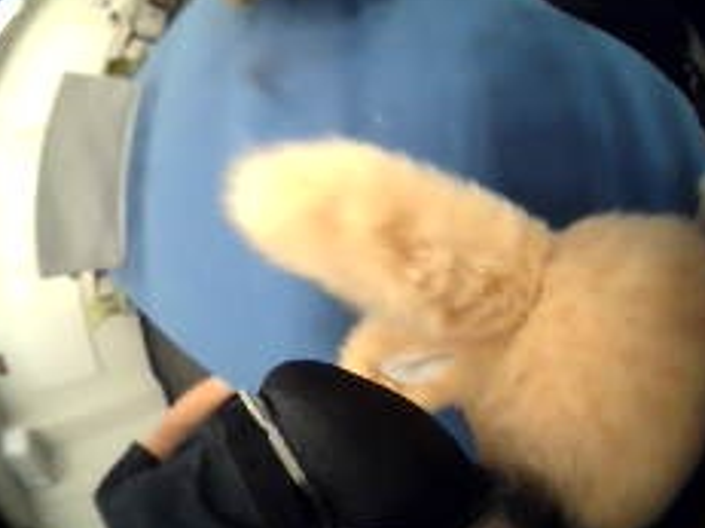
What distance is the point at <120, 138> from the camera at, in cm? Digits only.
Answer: 21.4
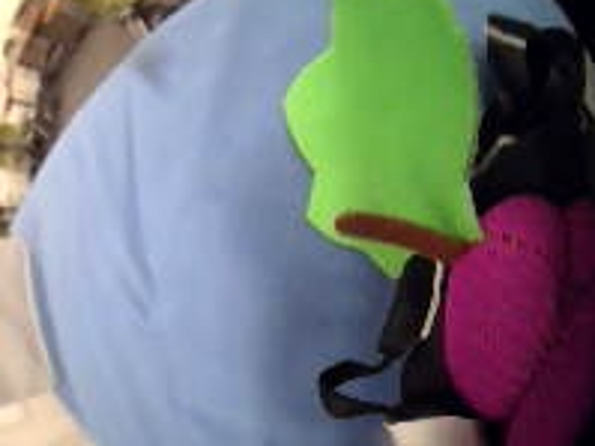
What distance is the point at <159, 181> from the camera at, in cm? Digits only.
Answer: 11.3
